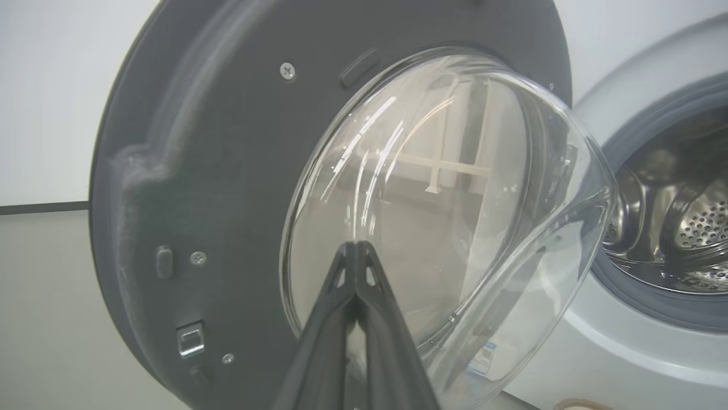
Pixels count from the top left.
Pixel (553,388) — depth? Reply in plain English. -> Looks like 0.466 m.
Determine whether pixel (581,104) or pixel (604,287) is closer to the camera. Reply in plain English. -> Pixel (581,104) is in front.
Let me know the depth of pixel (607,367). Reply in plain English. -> Its depth is about 0.404 m.
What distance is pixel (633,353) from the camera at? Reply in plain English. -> I'd estimate 0.387 m.
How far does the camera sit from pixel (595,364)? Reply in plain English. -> Roughly 0.412 m from the viewpoint.
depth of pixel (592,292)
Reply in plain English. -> Estimated at 0.402 m.
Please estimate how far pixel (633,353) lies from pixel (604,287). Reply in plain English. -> Around 0.109 m, point to point.
